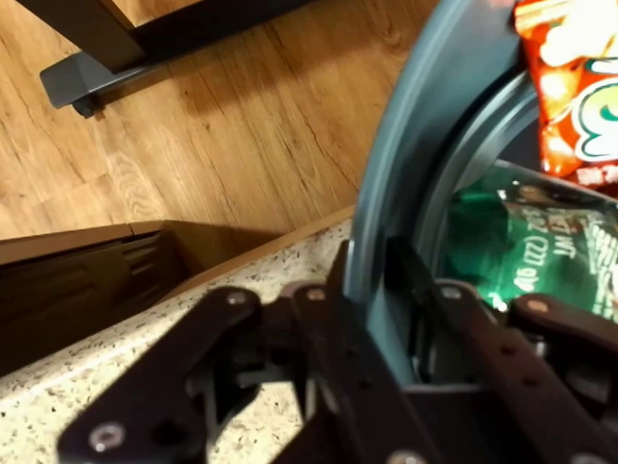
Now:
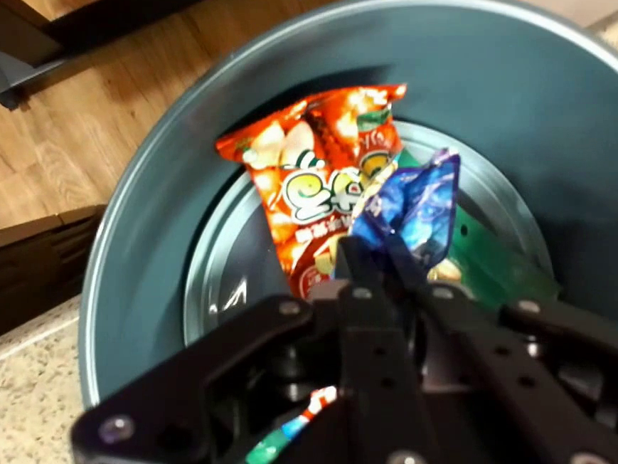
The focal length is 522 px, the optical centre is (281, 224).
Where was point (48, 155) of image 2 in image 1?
[119, 166]
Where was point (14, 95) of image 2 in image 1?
[91, 102]
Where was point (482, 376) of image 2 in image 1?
on the gripper
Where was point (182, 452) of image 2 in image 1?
on the gripper
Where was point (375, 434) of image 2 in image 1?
on the gripper
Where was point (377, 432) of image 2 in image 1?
on the gripper
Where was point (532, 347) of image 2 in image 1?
on the gripper
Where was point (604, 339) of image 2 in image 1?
on the gripper
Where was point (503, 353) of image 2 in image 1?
on the gripper
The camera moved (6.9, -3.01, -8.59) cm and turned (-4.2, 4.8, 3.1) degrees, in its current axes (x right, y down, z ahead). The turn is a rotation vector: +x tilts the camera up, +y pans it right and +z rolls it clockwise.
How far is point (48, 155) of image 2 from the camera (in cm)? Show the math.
Same point in image 1: (119, 166)
Lens distortion: small
Without the rotation = (119, 166) rotated by (4.2, -4.8, -3.1) degrees = (64, 135)
Disparity in y = 135 − 155 = -20 px
Pixels from centre = 135 − 224 = -89 px
Depth = (focal length × move down − pixels from centre × move ahead) ÷ disparity = (522 × (-3.01) − (-89) × (-8.59)) ÷ (-20) = (-1571.22 − 764.51) ÷ (-20) = -2335.73 ÷ (-20) = 116.8 cm
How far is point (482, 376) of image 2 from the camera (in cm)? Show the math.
Same point in image 1: it moves with the camera, so can't triangulate
Estimated depth ≈ 9.7 cm
